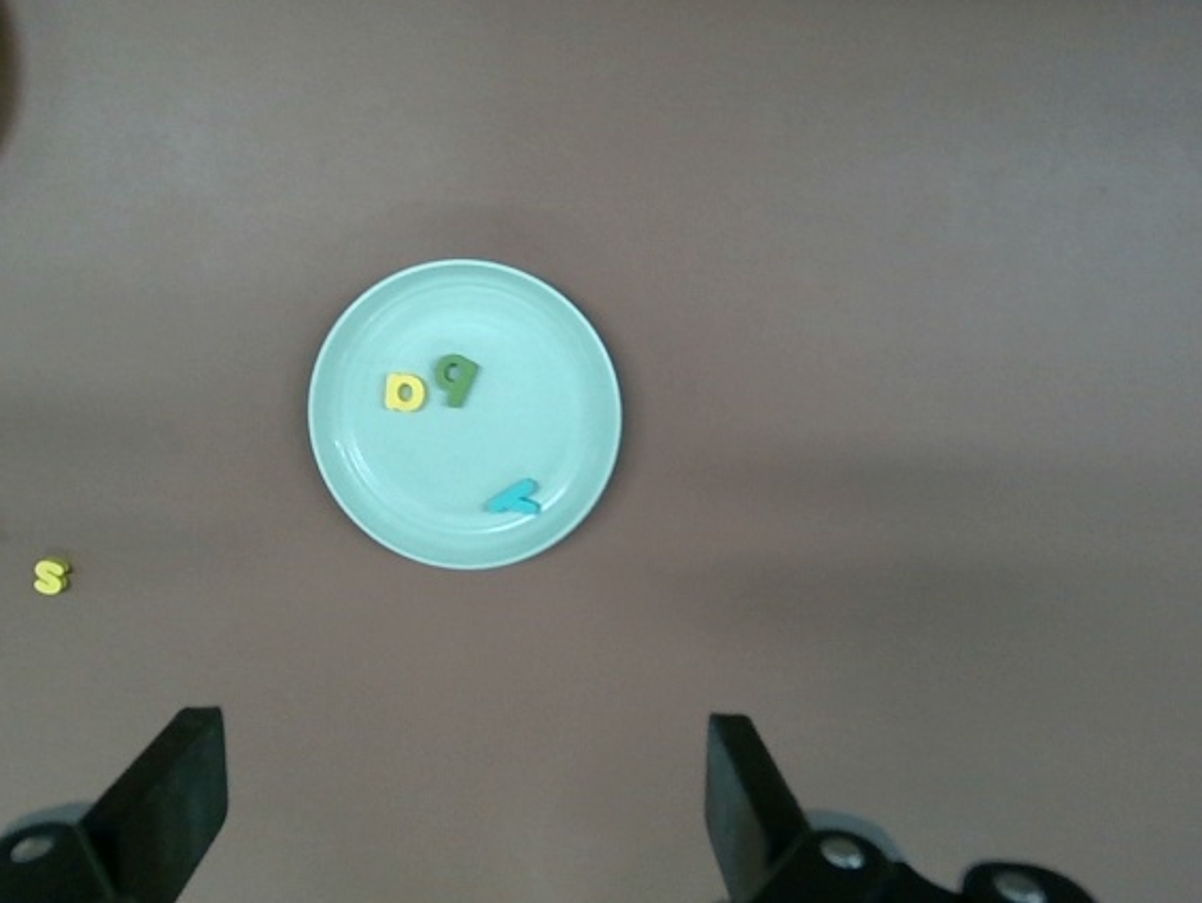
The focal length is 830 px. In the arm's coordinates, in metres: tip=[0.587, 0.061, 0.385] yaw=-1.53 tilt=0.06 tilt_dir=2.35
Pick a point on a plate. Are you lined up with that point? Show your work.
Plate: pixel (464, 385)
Where the gripper would land: (531, 432)
Error right in the picture ≈ -0.044 m
Error up in the picture ≈ 0.032 m
Picture right, in the arm's axes = (cos(yaw), sin(yaw)) = (cos(-1.53), sin(-1.53)) = (0.041, -0.999)
Picture up, in the arm's axes = (-sin(yaw), cos(yaw)) = (0.999, 0.041)
Move = error right · picture right + error up · picture up = -0.044 · (0.041, -0.999) + 0.032 · (0.999, 0.041) = (0.030, 0.045) m
Target = tip + move = (0.587, 0.061) + (0.030, 0.045) = (0.617, 0.106) m
Distance to move = √(0.030² + 0.045²) = 0.054 m
Lined up (within 0.02 m)? 0.054 ≥ 0.02, so no
